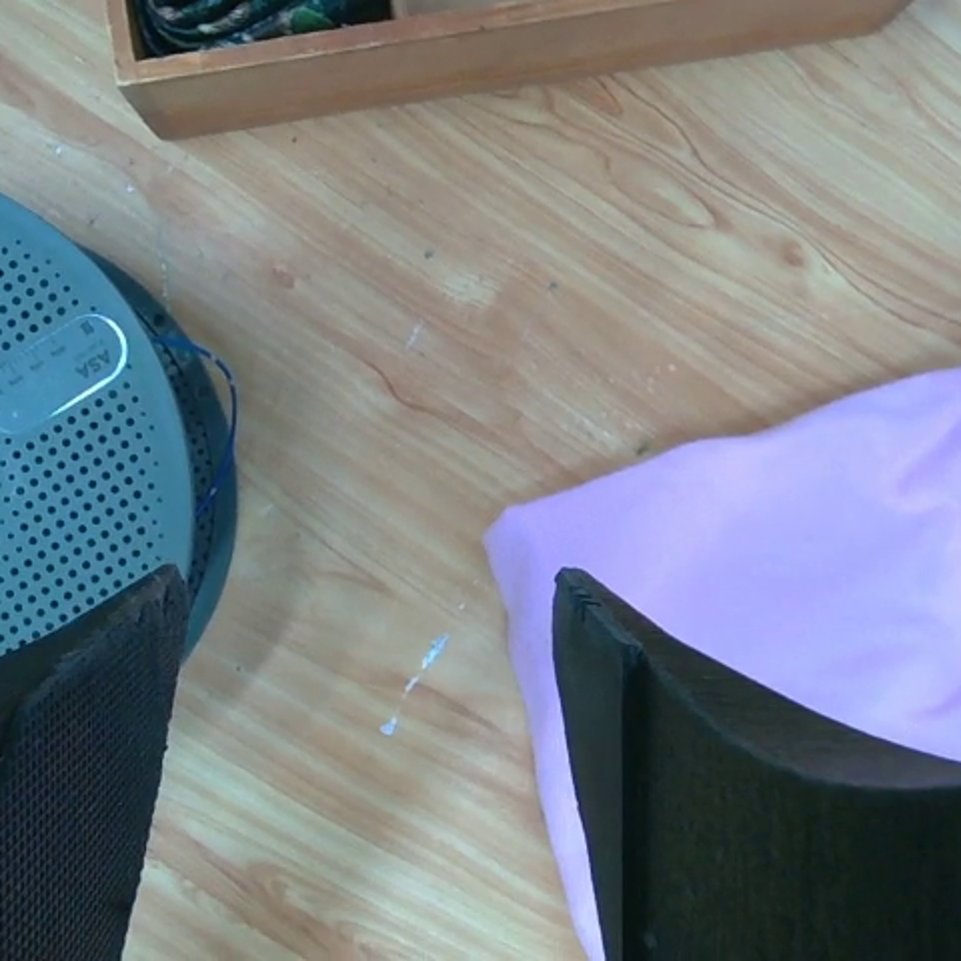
distance from camera to the pink cloth located at (x=883, y=551)? Use a full sentence.
The z-distance from the camera to the pink cloth located at (x=883, y=551) is 11.2in.

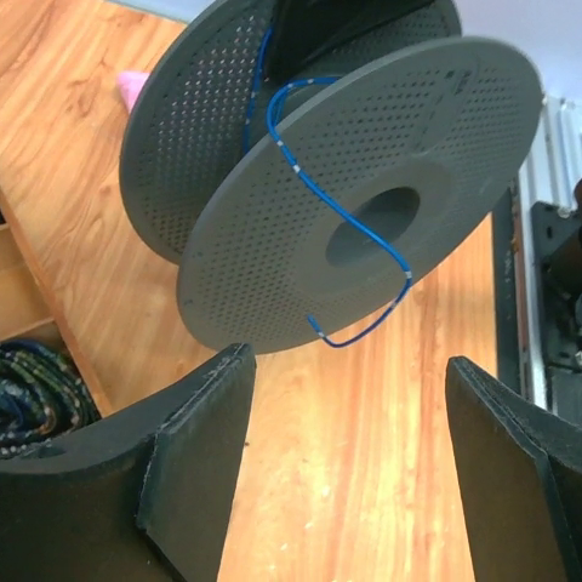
distance from camera to the perforated dark grey spool located at (x=422, y=124)? Use a full sentence.
The z-distance from the camera to the perforated dark grey spool located at (x=422, y=124) is 8.1in.

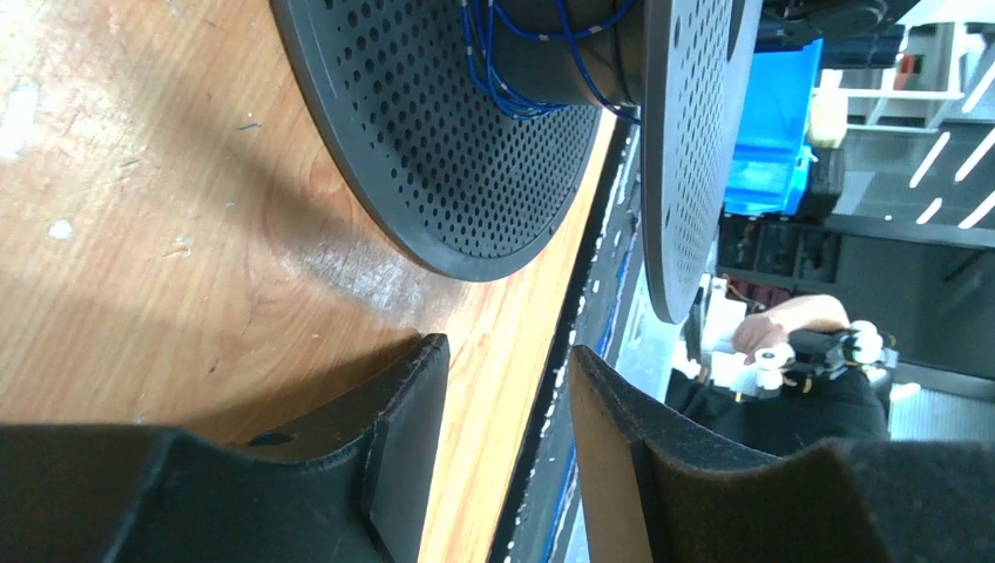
distance from camera to the perforated dark grey spool located at (x=465, y=175)? Use a full sentence.
The z-distance from the camera to the perforated dark grey spool located at (x=465, y=175) is 5.7in.

